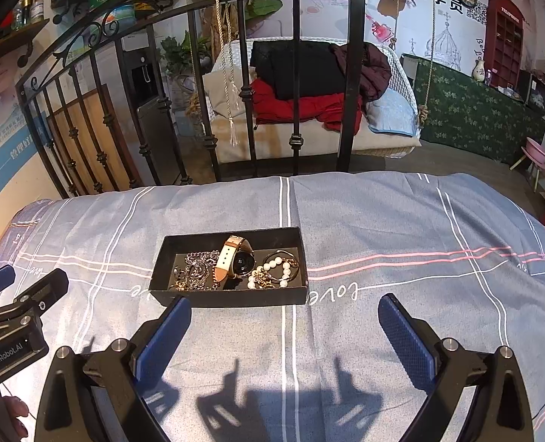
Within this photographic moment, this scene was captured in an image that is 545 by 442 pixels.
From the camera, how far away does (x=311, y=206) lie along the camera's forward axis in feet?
1.24

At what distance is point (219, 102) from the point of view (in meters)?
1.11

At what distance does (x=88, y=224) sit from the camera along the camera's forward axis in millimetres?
393

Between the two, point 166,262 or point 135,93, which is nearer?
point 166,262

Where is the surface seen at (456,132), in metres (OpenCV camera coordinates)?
(1.620, -0.817, 1.476)

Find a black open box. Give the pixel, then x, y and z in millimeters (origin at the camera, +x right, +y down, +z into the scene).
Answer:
[178,245], at (-142, 37, 331)

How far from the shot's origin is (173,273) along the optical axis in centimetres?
31.6

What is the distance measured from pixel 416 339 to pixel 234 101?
1277mm

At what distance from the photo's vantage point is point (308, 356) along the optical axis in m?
0.22

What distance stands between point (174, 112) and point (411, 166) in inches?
74.08

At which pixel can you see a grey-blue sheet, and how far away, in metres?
(397, 230), 0.327 metres

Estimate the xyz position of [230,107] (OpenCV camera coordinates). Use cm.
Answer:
(-22.5, -60.2, 111.1)

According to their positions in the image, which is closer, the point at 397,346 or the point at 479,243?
the point at 397,346

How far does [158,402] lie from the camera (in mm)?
180

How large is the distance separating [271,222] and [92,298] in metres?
0.33

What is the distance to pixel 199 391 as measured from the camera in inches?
7.70

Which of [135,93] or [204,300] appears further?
[135,93]

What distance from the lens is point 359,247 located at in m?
0.31

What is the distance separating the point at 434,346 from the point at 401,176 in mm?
425

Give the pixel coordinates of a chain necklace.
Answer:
[195, 270]

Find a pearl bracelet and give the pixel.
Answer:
(273, 274)
